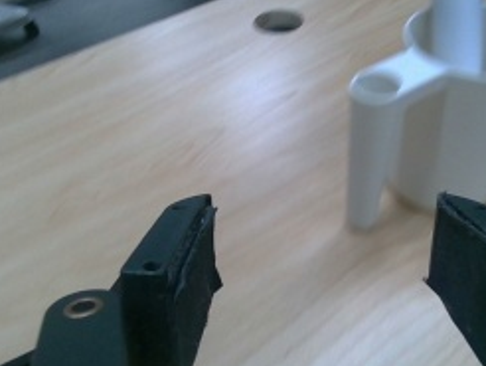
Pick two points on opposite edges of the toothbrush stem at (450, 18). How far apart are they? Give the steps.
Actual size ≈ 2.4 cm
Edges: (431, 18), (483, 18)
Apparent size = 483 - 431 = 52 px
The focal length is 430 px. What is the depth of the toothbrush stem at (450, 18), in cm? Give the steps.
Distance from the camera = focal length × actual size / apparent size = 430 × 2.4 / 52 = 19.8 cm
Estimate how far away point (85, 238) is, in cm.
25.5
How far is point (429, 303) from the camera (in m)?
0.219
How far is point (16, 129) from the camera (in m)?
0.327
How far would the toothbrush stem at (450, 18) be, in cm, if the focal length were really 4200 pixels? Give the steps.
Distance from the camera = focal length × actual size / apparent size = 4200 × 2.4 / 52 = 193.8 cm
